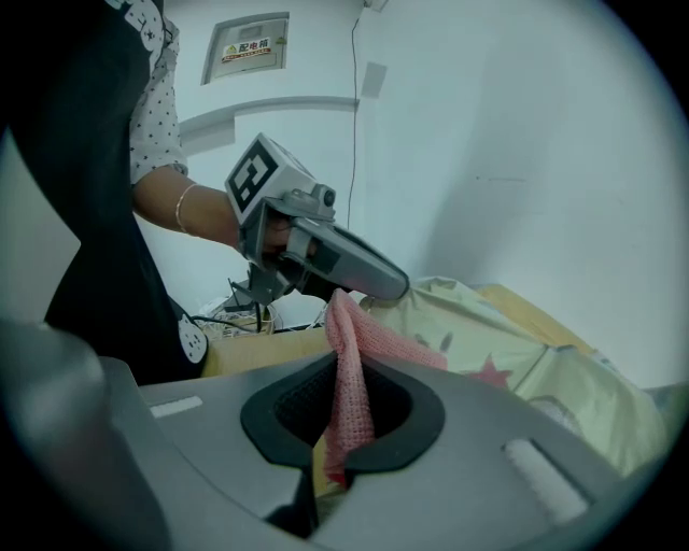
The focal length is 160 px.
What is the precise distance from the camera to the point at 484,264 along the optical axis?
0.350 m

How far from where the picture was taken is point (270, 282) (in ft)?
0.506

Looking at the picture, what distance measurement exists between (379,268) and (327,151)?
878 mm

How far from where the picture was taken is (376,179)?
2.513ft

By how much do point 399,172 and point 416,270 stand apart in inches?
16.35

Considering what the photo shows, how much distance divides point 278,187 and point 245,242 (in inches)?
2.13

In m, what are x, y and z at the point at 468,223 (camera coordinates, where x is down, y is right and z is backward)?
(-0.131, 0.340, -0.377)

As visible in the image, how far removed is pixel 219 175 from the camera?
69.9 cm

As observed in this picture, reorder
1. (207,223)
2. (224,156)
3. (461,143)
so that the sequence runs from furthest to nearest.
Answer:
(224,156) > (461,143) > (207,223)

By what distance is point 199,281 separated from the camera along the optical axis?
83.8 cm

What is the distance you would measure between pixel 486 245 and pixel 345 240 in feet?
1.380

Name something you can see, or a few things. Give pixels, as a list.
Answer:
- woven strip [377, 339]

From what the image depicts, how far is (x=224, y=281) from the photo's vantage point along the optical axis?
88.0 centimetres

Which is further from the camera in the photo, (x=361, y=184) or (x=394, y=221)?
(x=361, y=184)

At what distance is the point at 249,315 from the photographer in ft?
2.685

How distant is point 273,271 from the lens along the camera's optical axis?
0.490 ft

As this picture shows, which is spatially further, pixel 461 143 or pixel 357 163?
pixel 357 163

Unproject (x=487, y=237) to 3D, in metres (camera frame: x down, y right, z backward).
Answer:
(-0.085, 0.359, -0.333)
